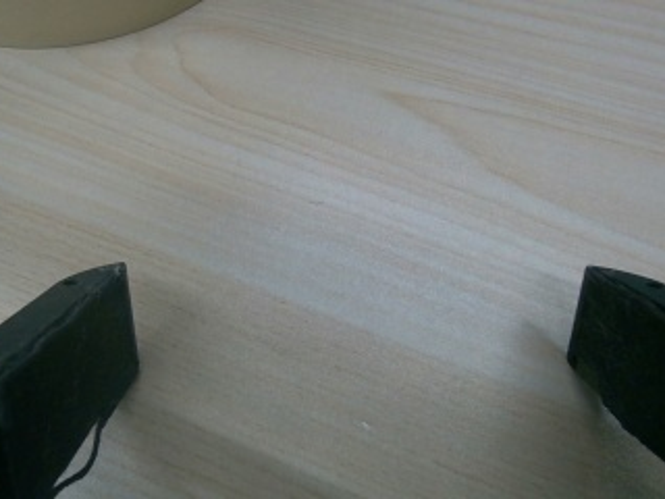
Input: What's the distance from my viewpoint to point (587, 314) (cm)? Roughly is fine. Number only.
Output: 8
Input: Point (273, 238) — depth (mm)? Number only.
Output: 109
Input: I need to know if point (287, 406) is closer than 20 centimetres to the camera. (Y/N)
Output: Y
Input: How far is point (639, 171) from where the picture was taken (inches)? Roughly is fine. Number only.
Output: 5
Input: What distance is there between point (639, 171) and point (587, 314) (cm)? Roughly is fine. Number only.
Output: 6
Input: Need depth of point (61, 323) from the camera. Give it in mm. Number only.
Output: 60
